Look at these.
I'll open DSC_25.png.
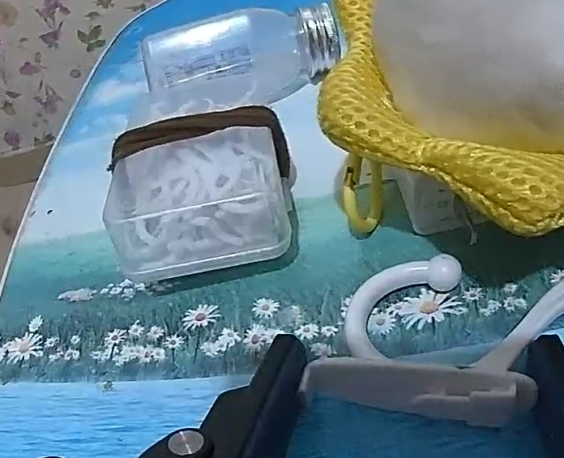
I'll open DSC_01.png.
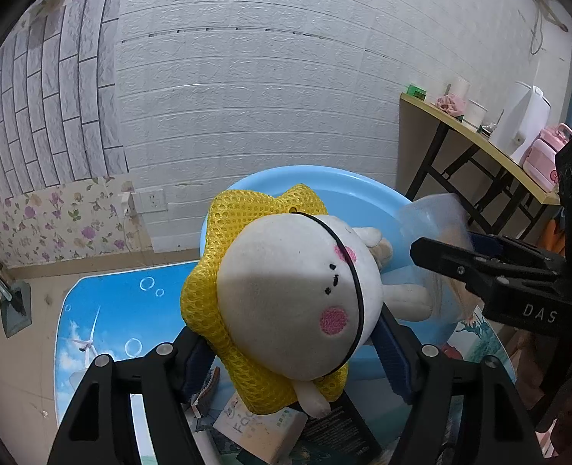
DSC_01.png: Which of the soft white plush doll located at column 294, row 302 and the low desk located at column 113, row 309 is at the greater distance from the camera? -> the low desk
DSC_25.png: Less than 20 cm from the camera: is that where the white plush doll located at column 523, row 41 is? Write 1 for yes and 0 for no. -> 1
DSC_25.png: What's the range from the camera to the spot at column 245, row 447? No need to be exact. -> approximately 8 cm
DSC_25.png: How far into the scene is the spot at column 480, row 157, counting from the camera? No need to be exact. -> approximately 10 cm
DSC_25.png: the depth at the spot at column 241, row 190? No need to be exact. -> approximately 14 cm
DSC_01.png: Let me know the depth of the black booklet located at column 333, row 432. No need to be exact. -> approximately 13 cm
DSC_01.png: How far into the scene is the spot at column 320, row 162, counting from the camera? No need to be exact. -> approximately 78 cm
